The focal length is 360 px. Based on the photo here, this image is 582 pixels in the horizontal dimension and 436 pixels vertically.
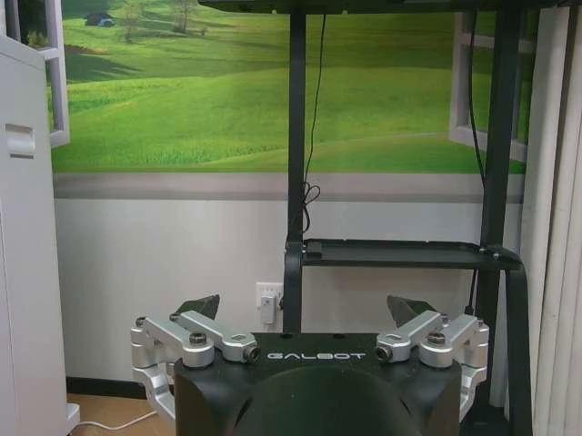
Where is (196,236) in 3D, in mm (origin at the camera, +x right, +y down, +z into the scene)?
(-285, 50, 1132)

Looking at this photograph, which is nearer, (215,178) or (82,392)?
(215,178)

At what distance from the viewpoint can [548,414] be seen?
924 mm

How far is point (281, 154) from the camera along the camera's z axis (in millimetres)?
1071

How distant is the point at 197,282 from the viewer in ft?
3.780

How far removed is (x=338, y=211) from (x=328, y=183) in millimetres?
90

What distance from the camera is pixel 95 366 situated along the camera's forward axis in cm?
123.1

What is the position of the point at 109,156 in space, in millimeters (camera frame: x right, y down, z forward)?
(-563, -205, 1129)

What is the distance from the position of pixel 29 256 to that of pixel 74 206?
373 mm

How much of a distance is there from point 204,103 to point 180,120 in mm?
91

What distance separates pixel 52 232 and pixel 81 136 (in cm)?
38.4

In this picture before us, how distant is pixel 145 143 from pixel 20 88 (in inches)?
14.13

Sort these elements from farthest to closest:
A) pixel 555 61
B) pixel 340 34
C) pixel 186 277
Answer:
pixel 186 277 → pixel 340 34 → pixel 555 61

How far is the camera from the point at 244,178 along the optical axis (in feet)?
3.583

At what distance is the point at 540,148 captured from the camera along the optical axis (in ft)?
2.882

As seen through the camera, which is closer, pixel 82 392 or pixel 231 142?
pixel 231 142

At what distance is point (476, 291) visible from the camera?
0.974 metres

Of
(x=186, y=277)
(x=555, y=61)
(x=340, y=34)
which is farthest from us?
(x=186, y=277)

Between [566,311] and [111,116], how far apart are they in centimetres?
139.0

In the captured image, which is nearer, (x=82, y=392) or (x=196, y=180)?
(x=196, y=180)

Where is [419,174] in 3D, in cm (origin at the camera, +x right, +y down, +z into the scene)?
(38.7, -13.5, 103.7)

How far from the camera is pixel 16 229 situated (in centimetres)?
78.9

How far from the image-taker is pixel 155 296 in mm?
1175
